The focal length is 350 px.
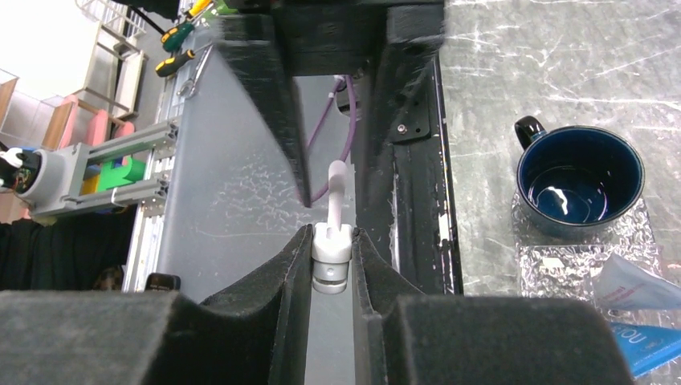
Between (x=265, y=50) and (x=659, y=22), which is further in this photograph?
(x=659, y=22)

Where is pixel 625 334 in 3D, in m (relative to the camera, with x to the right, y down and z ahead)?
(0.188, 0.097, 0.232)

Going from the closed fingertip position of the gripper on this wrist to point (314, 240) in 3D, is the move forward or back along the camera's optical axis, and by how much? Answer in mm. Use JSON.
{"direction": "back", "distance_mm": 18}

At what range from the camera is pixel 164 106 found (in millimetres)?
742

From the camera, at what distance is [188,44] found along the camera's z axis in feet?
2.504

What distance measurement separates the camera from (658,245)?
32.0 centimetres

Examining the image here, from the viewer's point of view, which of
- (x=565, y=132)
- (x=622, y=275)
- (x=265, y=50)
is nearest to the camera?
(x=265, y=50)

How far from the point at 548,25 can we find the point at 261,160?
44.2 cm

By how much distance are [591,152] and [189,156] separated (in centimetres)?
62.0

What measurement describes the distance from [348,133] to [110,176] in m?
0.575

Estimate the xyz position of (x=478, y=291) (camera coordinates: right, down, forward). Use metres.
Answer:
(0.142, 0.109, 0.375)

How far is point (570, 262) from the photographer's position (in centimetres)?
29.5

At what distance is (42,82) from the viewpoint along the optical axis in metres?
2.074

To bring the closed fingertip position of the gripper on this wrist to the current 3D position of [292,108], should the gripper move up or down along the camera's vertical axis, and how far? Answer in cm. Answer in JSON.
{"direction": "up", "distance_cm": 5.6}

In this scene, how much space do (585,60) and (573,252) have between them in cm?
24.0

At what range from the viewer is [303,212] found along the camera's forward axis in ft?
1.642

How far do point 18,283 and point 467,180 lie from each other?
3.373 feet

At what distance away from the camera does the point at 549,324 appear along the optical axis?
32 millimetres

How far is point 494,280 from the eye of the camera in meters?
0.371

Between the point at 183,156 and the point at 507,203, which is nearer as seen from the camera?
the point at 507,203

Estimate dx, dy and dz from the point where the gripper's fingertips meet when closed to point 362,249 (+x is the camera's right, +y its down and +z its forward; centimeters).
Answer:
(1.1, 0.0, -3.7)

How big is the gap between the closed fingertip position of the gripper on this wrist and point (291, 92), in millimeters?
65

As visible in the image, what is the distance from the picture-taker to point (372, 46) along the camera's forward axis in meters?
0.158

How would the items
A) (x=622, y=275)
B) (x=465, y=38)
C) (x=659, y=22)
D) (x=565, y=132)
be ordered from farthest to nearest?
1. (x=465, y=38)
2. (x=659, y=22)
3. (x=565, y=132)
4. (x=622, y=275)

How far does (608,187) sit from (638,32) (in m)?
0.194

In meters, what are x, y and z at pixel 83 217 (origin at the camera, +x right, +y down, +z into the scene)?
(-0.671, 0.068, 0.877)

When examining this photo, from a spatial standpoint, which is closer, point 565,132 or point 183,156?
point 565,132
